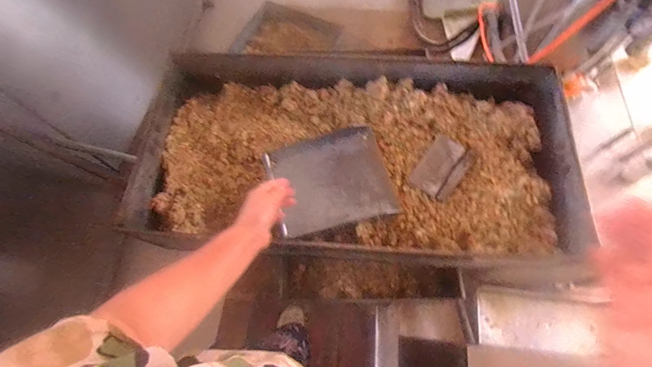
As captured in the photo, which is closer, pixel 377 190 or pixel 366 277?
pixel 377 190

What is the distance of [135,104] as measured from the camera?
1253 millimetres

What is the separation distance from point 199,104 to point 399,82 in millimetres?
519

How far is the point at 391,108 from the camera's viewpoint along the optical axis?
817 millimetres

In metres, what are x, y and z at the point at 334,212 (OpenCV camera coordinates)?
(0.019, 0.065, 0.758)

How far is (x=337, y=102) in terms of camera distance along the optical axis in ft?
2.805

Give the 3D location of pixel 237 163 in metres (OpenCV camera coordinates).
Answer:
(-0.217, -0.048, 0.829)

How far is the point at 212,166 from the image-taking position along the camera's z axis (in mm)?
822

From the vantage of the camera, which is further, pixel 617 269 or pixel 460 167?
pixel 460 167

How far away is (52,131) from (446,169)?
0.907 metres

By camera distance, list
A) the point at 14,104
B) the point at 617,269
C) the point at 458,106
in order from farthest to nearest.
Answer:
the point at 458,106 > the point at 14,104 > the point at 617,269

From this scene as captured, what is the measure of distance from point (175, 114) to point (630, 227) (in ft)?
2.882

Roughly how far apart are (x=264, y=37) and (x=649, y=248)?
1748mm

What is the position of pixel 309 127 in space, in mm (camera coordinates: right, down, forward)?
(-41, -142, 860)

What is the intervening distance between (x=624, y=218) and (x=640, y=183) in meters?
0.831

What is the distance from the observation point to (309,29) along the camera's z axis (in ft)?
5.450

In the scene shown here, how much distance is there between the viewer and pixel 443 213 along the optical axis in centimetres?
75.8

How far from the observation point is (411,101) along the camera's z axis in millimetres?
819

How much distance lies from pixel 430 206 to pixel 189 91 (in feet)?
2.193

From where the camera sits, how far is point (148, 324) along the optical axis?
416mm

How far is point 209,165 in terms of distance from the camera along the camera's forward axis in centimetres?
82.4

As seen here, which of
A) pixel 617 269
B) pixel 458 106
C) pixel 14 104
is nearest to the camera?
pixel 617 269

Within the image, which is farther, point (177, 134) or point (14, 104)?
point (177, 134)
